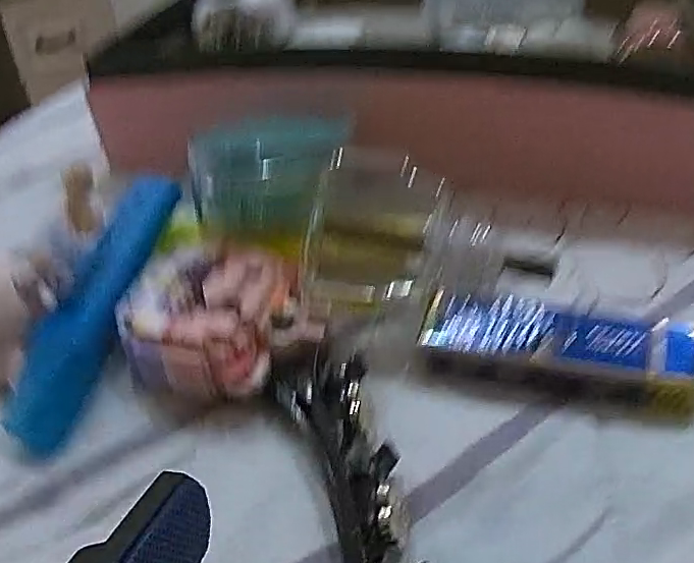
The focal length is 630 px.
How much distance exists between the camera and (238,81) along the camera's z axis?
0.238 meters

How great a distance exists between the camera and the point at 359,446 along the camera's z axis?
0.149 metres

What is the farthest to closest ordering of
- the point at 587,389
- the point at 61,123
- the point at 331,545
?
1. the point at 61,123
2. the point at 587,389
3. the point at 331,545

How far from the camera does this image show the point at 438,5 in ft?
1.050

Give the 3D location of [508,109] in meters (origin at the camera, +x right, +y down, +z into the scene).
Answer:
(0.055, -0.061, 0.209)

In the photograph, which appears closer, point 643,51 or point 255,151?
point 255,151

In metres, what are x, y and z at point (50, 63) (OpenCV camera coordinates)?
(-0.614, -0.432, 1.118)

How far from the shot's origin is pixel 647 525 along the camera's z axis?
0.125 m

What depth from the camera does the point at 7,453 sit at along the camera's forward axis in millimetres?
167

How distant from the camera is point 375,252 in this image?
186mm

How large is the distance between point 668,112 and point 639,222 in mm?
42

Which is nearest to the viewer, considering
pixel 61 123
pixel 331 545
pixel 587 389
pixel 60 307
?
pixel 331 545

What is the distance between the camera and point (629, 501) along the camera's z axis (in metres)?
0.131

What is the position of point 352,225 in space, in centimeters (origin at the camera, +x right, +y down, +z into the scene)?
(0.1, -1.7, 18.8)

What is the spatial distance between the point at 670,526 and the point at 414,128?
0.528 feet

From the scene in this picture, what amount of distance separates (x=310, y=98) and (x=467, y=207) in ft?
0.237

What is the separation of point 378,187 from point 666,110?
0.102m

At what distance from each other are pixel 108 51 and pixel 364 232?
6.79 inches

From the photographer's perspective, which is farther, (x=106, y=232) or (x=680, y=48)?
(x=680, y=48)

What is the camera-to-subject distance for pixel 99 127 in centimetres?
27.7

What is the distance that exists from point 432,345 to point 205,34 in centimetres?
23.5

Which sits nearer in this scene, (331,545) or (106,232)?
(331,545)

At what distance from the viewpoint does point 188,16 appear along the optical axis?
32.2cm
